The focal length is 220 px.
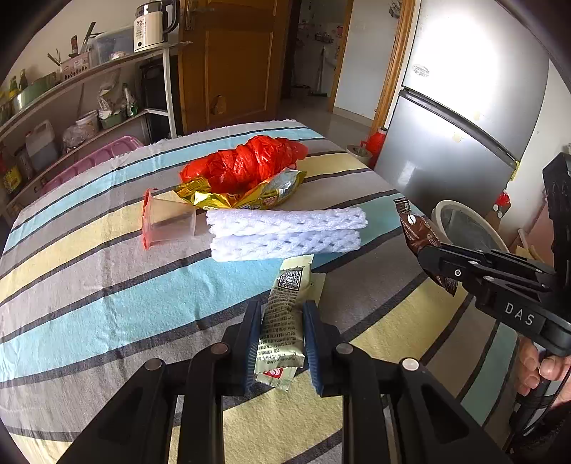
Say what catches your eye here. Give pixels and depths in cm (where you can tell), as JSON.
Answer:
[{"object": "gold wrapper", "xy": [228, 200], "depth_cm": 16.5}, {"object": "pale green snack wrapper", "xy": [289, 286], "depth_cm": 12.9}, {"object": "white foam net", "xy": [285, 228]}, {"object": "red lid", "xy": [146, 221], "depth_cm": 13.0}, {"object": "silver fridge", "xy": [464, 125]}, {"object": "red plastic bag", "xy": [246, 164], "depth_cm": 18.2}]

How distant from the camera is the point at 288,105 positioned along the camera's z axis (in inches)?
87.21

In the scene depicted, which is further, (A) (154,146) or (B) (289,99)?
(B) (289,99)

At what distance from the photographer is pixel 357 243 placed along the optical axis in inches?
6.12

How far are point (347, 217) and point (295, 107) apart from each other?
2.604 meters

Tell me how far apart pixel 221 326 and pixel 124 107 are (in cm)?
119.0

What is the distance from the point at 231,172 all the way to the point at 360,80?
249.2 cm

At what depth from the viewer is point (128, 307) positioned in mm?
123

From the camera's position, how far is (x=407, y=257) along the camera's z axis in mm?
178

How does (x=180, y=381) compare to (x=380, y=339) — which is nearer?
(x=180, y=381)

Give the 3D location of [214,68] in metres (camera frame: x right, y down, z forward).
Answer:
(-0.358, -0.944, 0.807)

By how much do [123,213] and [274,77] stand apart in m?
1.515

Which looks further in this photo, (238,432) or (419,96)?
(419,96)

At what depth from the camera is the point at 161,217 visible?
140 mm

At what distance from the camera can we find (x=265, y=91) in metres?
1.195

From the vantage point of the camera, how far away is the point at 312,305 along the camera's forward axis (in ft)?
0.364

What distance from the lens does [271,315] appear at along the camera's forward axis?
11.4 centimetres

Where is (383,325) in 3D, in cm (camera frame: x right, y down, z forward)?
(7.0, 5.3, 13.6)
